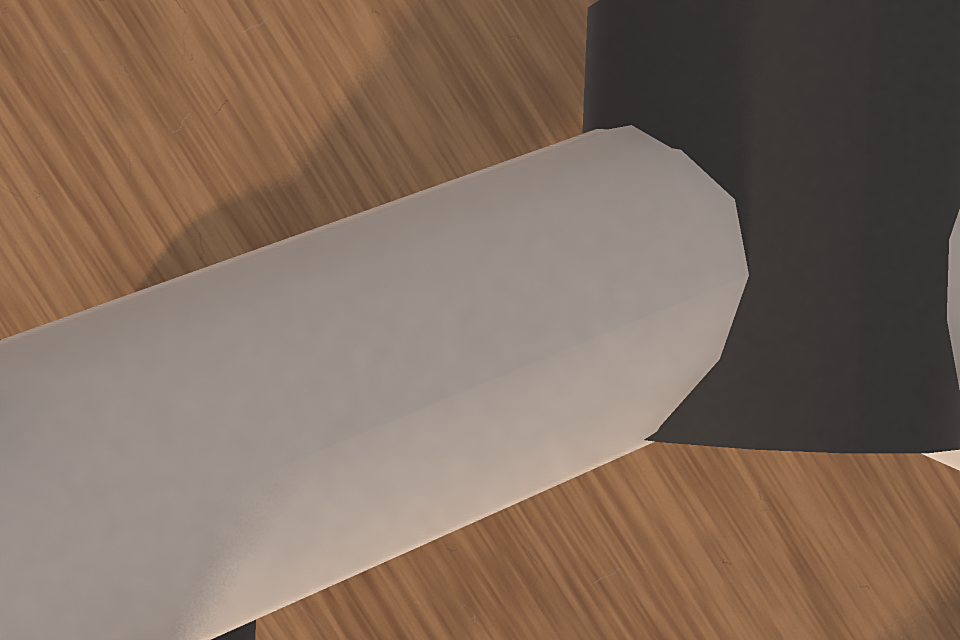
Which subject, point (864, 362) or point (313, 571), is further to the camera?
point (864, 362)

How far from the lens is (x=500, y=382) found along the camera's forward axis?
31.7cm

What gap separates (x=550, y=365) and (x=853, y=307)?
69 mm

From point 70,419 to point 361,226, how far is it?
0.248ft

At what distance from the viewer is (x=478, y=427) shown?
1.040 feet

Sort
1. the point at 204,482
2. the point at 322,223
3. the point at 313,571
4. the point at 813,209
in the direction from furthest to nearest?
the point at 322,223, the point at 813,209, the point at 313,571, the point at 204,482

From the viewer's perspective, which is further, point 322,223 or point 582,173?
point 322,223

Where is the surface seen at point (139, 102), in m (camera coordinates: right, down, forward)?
(-0.146, -0.094, 0.669)

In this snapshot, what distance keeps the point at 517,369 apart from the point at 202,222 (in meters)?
0.378

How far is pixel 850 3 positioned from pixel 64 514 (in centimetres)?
19.5

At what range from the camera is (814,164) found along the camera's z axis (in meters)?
0.337

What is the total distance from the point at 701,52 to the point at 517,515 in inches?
14.12

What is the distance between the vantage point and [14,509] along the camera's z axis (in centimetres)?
28.2

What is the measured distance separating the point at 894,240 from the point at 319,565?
0.468ft

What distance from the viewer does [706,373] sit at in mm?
342

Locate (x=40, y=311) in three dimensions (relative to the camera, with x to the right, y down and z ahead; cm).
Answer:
(-18.9, -0.4, 67.0)

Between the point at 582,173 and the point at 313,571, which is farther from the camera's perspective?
the point at 582,173

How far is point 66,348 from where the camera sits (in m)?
0.303

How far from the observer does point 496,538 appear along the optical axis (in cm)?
67.1

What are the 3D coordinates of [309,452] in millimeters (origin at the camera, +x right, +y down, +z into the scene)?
(-33, 26, 301)

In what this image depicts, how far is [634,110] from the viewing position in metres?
0.356

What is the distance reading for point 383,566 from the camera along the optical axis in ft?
2.201

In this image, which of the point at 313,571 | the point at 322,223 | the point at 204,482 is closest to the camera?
the point at 204,482
